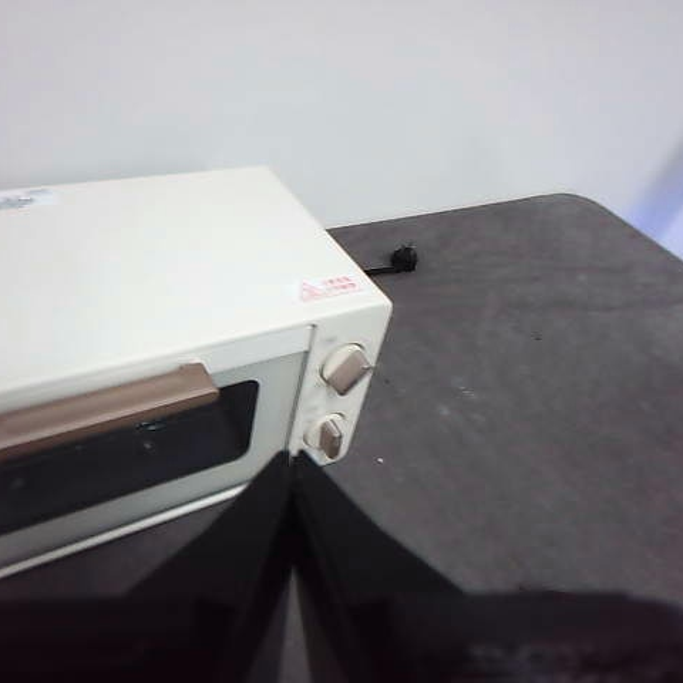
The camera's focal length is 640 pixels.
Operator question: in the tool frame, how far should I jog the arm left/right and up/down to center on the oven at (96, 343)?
left 11.4 centimeters / down 6.1 centimeters
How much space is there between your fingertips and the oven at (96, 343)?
roughly 27.7 centimeters
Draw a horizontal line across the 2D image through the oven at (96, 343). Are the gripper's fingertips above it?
no
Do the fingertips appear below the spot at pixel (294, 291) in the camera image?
yes
